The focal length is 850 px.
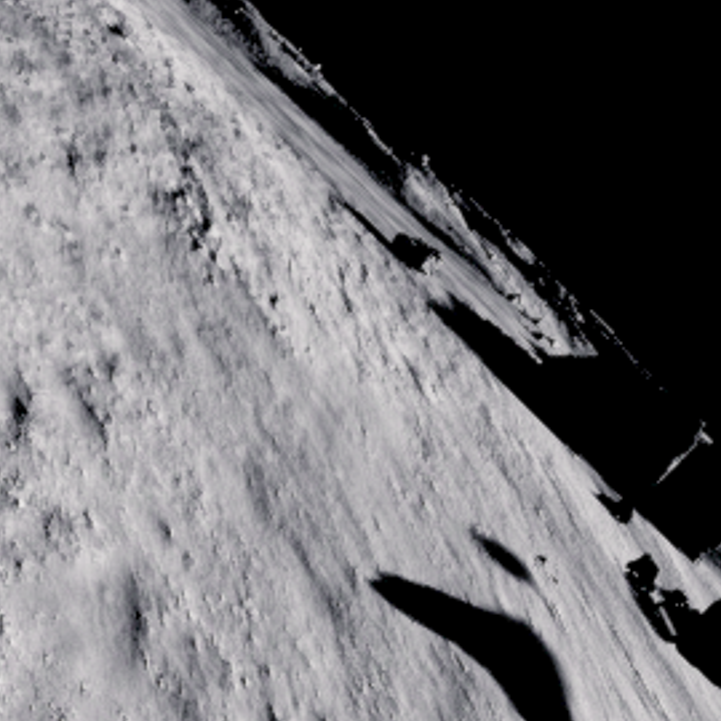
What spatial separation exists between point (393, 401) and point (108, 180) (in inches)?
362

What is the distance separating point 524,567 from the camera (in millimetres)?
21280

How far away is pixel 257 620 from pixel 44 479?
9.72 feet

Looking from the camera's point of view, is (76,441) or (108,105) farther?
(108,105)

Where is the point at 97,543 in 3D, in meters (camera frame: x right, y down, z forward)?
(-2.39, 1.64, 8.07)

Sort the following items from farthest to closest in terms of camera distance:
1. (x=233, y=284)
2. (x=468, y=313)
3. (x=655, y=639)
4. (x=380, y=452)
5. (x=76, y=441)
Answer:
(x=468, y=313), (x=655, y=639), (x=380, y=452), (x=233, y=284), (x=76, y=441)

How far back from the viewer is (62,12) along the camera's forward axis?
18358 mm

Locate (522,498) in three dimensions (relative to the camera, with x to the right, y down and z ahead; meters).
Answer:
(5.01, 4.12, 26.44)

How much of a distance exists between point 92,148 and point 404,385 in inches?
437

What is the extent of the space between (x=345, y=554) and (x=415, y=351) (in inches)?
575

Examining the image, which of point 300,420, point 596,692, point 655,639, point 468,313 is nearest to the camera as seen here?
point 300,420

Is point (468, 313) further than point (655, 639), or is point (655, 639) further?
point (468, 313)

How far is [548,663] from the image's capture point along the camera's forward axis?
1770 cm

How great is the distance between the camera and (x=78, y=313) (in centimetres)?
1064

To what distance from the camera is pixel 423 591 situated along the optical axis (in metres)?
14.5

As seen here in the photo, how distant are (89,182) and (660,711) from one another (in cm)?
2043

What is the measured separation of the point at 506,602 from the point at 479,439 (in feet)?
29.5

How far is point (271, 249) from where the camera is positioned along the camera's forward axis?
19843 mm

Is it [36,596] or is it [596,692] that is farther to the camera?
[596,692]

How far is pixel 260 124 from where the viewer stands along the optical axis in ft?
115

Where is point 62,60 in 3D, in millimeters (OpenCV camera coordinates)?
(-5546, -5667, 15804)

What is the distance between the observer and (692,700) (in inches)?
1168

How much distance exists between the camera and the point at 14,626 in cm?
664
